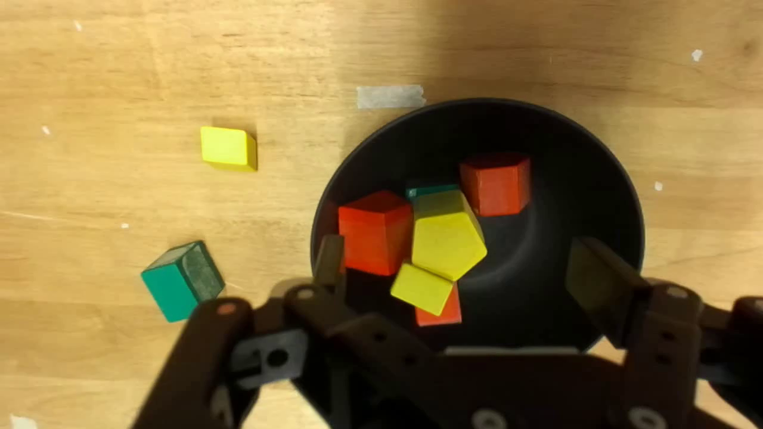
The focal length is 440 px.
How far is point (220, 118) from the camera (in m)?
0.275
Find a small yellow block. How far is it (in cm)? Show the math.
Pixel: (422, 288)
Opposite edges: (395, 278), (447, 299)
Size in pixels = √((447 - 395)² + (299 - 278)²) = 56 px
Physical size ≈ 2.8 cm
Distance from the camera = focal length × physical size / size in pixels = 440 × 2.8 / 56 = 22.0 cm
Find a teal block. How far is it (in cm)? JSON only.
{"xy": [433, 189], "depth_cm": 25.0}
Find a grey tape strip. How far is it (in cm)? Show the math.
Pixel: (390, 96)
Opposite edges: (356, 98), (423, 96)
Size in pixels = √((423 - 356)² + (98 - 96)²) = 67 px
Physical size ≈ 4.1 cm
Distance from the camera = focal length × physical size / size in pixels = 440 × 4.1 / 67 = 26.9 cm
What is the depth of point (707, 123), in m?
0.255
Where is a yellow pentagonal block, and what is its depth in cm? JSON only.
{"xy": [447, 245], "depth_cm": 22.0}
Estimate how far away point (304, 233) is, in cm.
30.1
